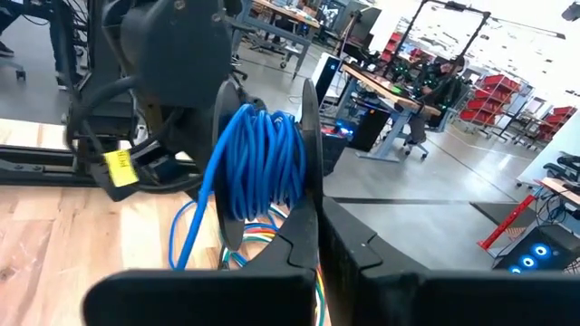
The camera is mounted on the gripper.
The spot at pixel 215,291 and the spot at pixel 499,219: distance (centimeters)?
394.0 centimeters
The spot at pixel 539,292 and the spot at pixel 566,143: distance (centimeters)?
566.3 centimeters
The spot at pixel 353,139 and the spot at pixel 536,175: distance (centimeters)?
315.9 centimeters
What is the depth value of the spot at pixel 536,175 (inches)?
171.5 inches
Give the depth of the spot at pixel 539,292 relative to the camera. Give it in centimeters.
3.3 centimeters
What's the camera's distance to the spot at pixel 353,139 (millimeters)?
3422 millimeters
